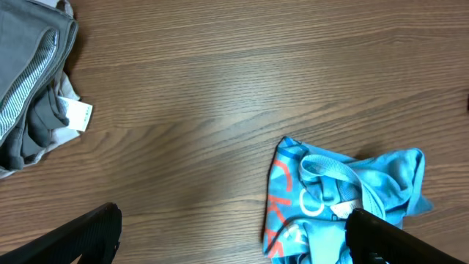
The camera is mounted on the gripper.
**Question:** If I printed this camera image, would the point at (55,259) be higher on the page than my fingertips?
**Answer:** No

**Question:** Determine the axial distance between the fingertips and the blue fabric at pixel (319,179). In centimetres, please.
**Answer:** Approximately 18.4 cm

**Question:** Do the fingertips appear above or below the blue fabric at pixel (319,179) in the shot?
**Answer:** Below

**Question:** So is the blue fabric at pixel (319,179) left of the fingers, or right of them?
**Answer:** Right

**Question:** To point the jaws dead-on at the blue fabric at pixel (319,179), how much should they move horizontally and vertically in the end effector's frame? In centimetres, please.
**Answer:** Right by 11.2 cm, down by 12.1 cm

